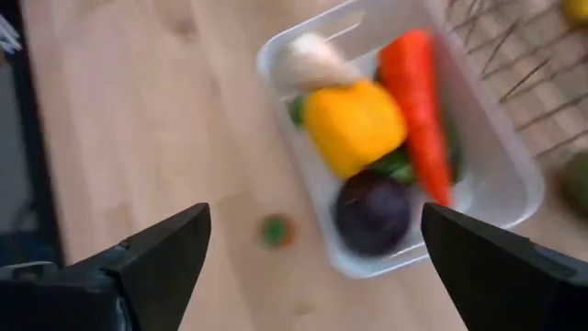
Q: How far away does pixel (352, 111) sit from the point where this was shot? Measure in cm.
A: 22.2
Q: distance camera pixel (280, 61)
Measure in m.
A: 0.245
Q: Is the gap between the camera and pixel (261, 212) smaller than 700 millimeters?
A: yes
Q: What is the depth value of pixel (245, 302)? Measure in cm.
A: 29.0
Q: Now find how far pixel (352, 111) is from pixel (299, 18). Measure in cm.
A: 16.9
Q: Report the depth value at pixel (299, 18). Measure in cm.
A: 33.1
